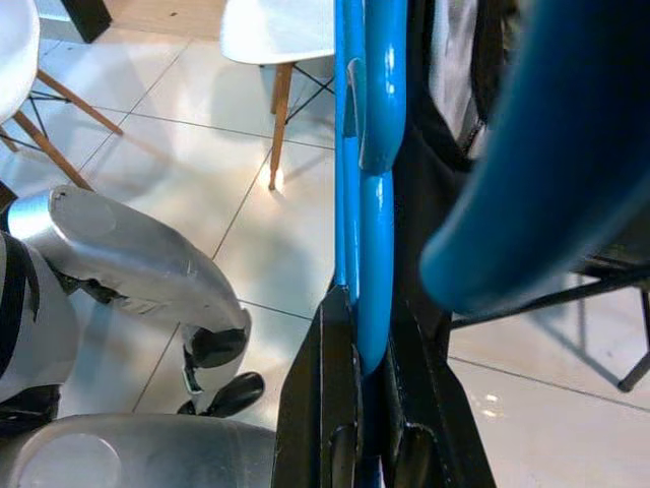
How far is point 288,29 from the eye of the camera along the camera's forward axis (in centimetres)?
89.6

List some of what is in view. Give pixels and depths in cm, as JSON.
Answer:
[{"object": "blue bar", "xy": [368, 254], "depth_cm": 7.0}]

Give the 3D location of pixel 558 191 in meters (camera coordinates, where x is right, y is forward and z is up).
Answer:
(0.051, 0.089, 0.010)

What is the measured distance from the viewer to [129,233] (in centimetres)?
41.2

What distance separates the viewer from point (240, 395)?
833 mm

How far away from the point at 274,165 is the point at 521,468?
2.762ft

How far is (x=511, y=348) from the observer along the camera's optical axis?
85.0cm

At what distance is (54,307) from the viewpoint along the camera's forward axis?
1.012 ft

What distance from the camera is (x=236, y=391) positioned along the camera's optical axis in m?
0.833

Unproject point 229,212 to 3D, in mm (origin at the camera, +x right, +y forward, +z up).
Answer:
(-250, 1092, 60)

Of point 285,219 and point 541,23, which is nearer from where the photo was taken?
point 541,23

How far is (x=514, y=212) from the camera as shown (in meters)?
0.094

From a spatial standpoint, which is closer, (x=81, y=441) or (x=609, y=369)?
(x=81, y=441)

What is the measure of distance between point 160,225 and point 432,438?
44.6 cm

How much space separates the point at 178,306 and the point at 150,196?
75.0 centimetres

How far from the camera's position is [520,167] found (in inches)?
3.57

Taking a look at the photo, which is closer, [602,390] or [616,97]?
[616,97]

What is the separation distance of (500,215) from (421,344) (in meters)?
0.038
